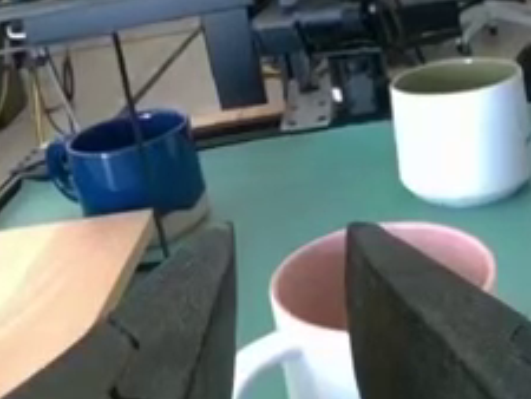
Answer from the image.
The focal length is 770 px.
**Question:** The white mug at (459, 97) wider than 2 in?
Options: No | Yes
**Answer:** Yes

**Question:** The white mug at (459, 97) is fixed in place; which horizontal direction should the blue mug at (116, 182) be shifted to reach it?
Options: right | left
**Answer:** right

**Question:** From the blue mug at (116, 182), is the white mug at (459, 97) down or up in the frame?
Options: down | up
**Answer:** up

